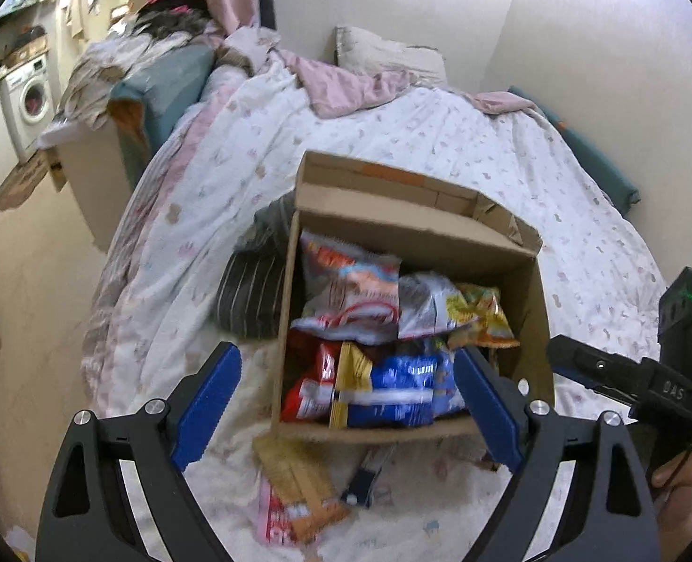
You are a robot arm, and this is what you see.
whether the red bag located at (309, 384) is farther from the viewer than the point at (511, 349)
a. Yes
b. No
b
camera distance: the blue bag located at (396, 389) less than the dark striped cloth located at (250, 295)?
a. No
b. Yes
b
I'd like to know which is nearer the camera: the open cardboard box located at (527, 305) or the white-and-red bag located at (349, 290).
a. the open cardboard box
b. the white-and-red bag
b
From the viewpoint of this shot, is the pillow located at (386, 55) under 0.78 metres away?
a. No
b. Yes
a
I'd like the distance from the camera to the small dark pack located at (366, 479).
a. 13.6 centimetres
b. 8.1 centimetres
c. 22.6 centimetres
c
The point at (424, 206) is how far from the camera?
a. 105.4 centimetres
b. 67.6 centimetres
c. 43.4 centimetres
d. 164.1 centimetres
c
